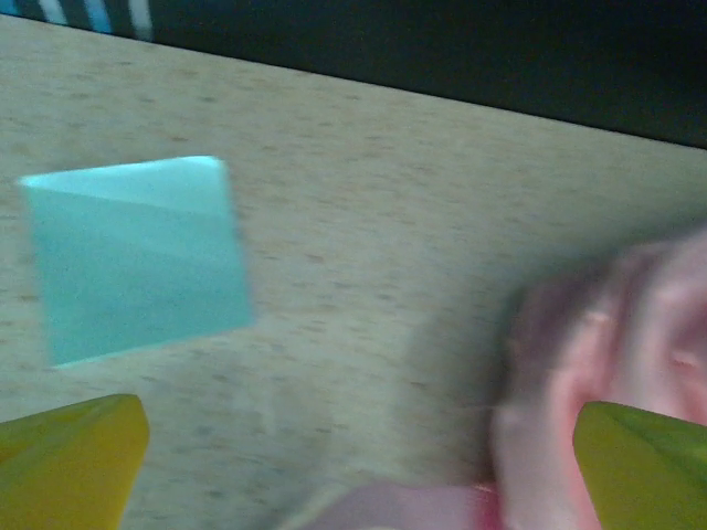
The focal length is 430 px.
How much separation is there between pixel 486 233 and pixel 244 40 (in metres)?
0.163

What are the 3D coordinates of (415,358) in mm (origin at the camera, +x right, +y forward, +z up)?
(31, 214, -47)

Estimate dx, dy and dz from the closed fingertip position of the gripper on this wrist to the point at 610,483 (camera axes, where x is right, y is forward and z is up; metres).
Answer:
(0.048, -0.012, -0.008)

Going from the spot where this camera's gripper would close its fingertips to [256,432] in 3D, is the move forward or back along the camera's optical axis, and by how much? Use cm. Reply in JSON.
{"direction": "forward", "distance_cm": 9.1}

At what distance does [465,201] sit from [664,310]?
0.370 ft

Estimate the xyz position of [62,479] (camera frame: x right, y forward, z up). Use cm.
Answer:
(-4.7, 6.9, -3.5)

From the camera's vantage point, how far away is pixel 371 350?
20.8cm

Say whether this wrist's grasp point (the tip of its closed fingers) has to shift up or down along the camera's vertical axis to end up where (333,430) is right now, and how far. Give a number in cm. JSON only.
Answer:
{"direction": "down", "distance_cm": 4.1}

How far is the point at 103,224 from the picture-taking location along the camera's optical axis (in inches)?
6.73

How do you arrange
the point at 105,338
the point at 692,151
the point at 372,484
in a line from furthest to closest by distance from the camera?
the point at 692,151
the point at 372,484
the point at 105,338

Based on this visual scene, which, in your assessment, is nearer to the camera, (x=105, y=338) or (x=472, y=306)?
(x=105, y=338)

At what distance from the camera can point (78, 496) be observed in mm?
73

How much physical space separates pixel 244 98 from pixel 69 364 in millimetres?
143

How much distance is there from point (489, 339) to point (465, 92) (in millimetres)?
143

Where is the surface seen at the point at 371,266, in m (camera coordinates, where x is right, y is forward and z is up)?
(0.009, 0.218, -0.001)

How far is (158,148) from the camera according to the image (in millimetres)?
197

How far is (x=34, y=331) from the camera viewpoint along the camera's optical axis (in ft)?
0.548

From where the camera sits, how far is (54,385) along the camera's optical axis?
0.542 feet

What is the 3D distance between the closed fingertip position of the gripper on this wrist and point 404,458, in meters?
0.124

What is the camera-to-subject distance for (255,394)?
0.187 meters

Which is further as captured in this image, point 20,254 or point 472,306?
point 472,306

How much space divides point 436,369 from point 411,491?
58mm

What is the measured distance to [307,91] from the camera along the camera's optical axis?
228 millimetres

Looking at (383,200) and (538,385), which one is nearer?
(538,385)

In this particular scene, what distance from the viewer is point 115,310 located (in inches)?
6.59

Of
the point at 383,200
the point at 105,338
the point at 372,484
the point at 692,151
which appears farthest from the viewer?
the point at 692,151

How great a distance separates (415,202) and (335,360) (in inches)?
3.74
